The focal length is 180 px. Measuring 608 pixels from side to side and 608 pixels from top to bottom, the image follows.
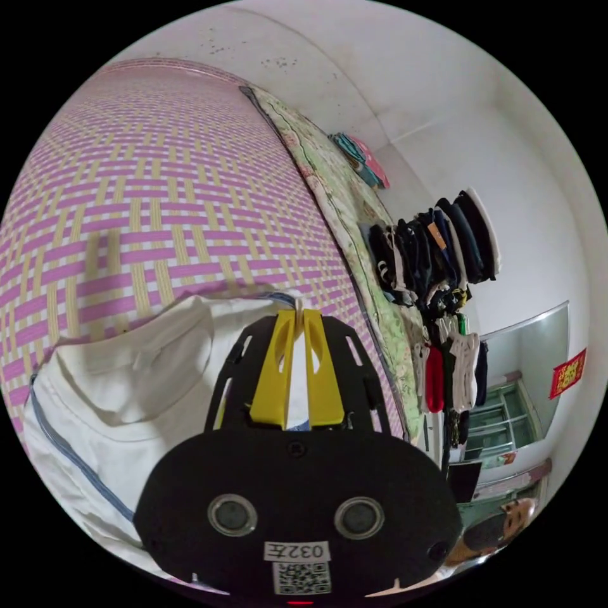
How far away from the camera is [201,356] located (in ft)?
0.523

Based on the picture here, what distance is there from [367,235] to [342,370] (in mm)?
561

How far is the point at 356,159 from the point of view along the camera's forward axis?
40.42 inches

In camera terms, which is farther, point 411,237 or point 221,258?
point 411,237

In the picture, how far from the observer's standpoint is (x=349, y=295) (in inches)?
17.31

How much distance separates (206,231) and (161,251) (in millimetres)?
69

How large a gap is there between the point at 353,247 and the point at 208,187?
37.7 cm

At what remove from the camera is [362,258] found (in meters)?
0.480

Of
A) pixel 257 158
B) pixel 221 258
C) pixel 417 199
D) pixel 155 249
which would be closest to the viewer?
pixel 155 249

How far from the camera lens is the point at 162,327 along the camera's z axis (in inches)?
5.43

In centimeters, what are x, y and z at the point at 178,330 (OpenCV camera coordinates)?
(-12.6, 1.8, 15.0)

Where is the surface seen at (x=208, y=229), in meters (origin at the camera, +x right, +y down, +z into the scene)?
(-0.132, -0.109, 0.204)

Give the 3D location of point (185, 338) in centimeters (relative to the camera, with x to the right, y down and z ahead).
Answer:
(-12.0, 2.7, 15.3)

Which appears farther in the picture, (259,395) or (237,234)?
(237,234)

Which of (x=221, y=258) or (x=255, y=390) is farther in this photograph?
(x=221, y=258)

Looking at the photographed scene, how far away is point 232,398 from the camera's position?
0.215ft

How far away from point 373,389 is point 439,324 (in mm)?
1039

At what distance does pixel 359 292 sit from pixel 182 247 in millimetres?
412

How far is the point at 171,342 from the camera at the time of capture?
0.463 feet

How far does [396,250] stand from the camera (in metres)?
0.472

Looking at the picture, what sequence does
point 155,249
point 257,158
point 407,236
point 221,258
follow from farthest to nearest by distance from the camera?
point 407,236, point 257,158, point 221,258, point 155,249

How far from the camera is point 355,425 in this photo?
0.190ft
